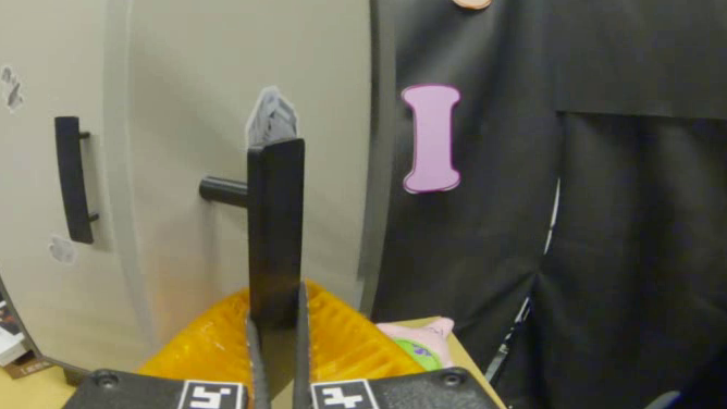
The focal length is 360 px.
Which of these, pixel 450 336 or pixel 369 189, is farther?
pixel 450 336

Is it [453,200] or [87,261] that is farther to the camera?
[453,200]

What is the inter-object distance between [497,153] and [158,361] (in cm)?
100.0

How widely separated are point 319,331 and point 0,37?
1.505ft

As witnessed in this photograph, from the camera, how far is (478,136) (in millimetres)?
923

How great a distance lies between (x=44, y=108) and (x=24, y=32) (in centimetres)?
11.0

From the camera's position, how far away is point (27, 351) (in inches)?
15.51

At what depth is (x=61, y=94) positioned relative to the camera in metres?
0.233

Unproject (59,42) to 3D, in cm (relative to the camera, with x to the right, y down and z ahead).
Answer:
(-29.8, -17.7, 21.3)

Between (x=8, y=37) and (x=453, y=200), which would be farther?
(x=453, y=200)

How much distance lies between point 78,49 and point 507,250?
117.0 cm

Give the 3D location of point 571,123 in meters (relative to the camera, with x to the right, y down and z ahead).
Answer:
(0.644, -0.233, 0.894)

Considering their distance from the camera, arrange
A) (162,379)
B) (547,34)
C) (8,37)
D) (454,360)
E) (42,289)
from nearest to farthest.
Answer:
(162,379), (8,37), (42,289), (454,360), (547,34)

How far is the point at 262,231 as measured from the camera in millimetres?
113

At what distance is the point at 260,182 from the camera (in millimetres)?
108

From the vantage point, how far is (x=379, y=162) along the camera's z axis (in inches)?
12.90

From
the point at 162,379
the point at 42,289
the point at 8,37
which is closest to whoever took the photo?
the point at 162,379

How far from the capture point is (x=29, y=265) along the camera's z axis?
286 mm

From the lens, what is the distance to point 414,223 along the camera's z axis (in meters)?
0.965

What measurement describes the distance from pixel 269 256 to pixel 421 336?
698mm

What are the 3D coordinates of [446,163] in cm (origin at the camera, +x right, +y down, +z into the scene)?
(22.6, -11.5, 91.5)

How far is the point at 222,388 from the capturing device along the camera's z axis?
0.067m

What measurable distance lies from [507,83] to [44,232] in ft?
3.564
